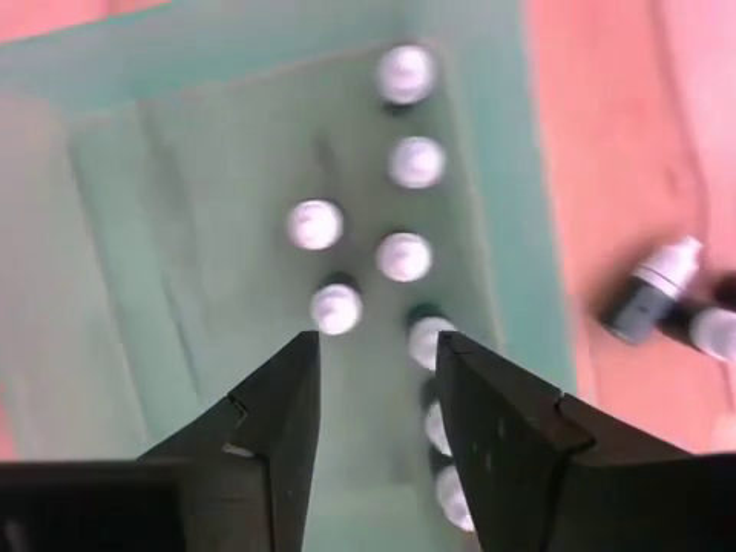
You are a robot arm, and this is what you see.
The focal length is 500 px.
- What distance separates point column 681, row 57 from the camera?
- It's 8.0 inches away.
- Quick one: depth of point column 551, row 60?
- Approximately 8.0 inches.
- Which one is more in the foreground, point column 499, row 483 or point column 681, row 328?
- Point column 499, row 483, it seems.
